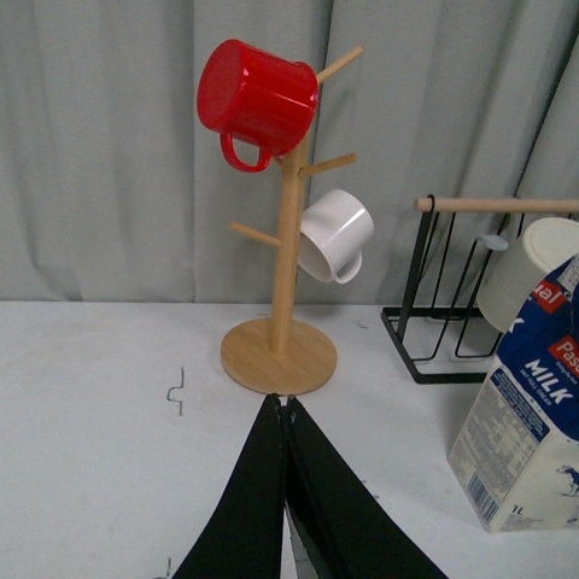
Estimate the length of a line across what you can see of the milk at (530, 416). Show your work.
Real size ≈ 17.4 cm
Opposite edges: (530, 293), (530, 530)
Size in the image = 530 - 293 = 237 px
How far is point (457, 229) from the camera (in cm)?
53.7
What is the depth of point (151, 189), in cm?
51.6
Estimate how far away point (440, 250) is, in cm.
55.0
